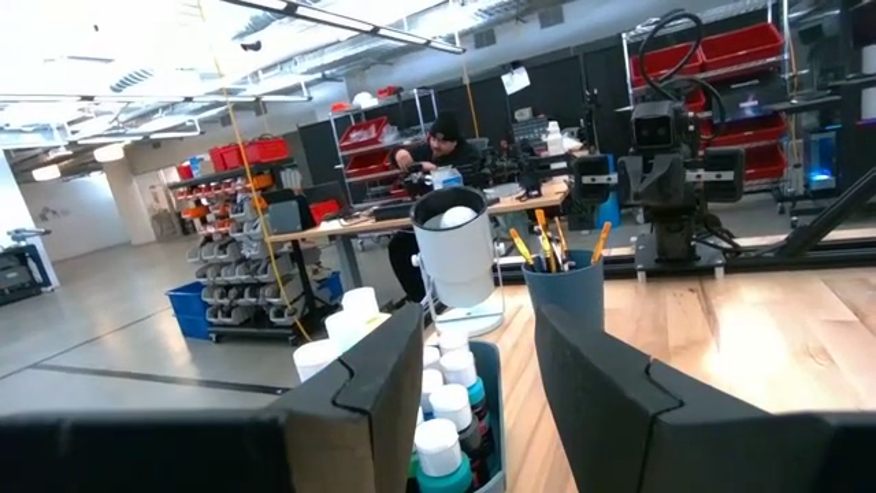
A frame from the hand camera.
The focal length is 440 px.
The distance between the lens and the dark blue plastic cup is 44 cm.
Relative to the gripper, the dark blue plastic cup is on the right.
